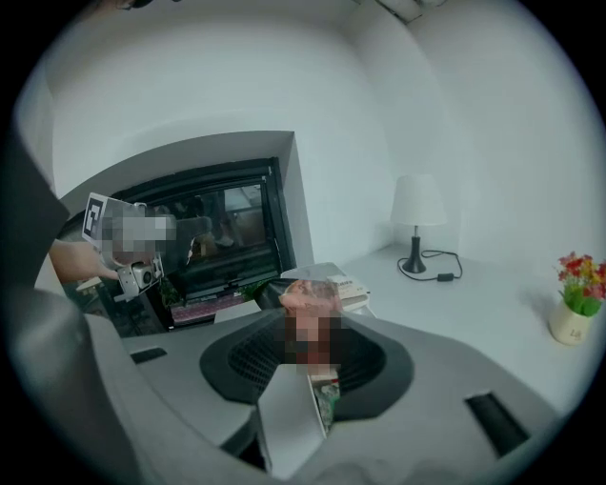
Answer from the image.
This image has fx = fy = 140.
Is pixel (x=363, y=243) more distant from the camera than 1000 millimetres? No.
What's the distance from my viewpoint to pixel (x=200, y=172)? 595 millimetres.
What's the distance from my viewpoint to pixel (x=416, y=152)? 560 millimetres.
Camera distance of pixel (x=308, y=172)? 531 millimetres.
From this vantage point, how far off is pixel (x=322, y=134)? 526 millimetres.
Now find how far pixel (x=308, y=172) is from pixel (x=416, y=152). 618 millimetres.
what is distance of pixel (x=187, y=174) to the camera 568 millimetres.
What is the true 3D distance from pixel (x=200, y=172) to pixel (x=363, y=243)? 920 millimetres.
